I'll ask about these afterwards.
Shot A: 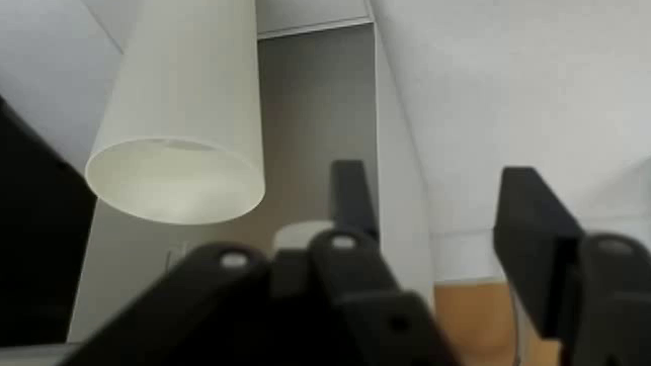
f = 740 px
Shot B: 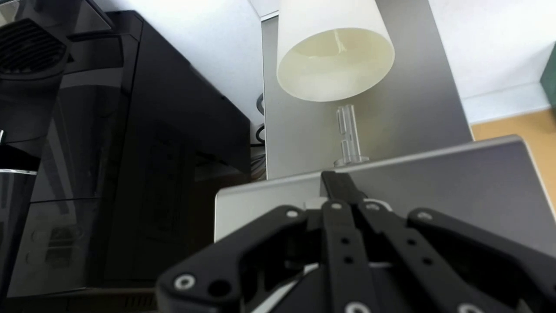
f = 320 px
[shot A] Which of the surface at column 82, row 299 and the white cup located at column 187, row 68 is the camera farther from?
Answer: The surface at column 82, row 299.
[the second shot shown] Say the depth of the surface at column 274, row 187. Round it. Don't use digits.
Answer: Twenty centimetres.
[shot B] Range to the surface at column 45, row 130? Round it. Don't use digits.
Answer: Thirty-eight centimetres.
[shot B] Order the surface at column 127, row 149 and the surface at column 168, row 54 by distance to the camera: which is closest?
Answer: The surface at column 127, row 149.
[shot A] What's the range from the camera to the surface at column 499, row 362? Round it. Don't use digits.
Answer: Seventy-one centimetres.
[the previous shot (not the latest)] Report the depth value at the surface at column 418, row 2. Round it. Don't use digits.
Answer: Forty-eight centimetres.
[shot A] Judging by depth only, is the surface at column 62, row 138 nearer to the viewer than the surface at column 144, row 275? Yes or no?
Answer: No.
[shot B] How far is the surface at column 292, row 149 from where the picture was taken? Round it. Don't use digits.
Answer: Thirty-one centimetres.
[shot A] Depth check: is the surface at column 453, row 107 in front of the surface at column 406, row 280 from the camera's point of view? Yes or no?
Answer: No.
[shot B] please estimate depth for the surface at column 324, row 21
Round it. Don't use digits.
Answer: Twenty-one centimetres.
